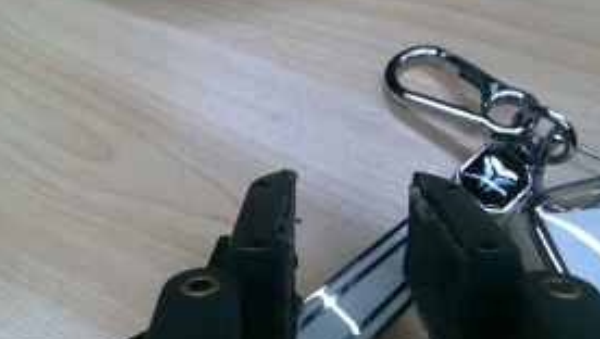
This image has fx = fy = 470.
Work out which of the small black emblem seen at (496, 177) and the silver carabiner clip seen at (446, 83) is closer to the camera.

the small black emblem

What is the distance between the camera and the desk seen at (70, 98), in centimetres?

about 15 centimetres

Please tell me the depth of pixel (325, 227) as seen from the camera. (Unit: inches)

about 5 inches

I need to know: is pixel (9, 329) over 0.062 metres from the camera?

yes

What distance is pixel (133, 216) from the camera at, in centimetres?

about 13 centimetres

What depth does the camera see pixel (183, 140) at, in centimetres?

about 14 centimetres

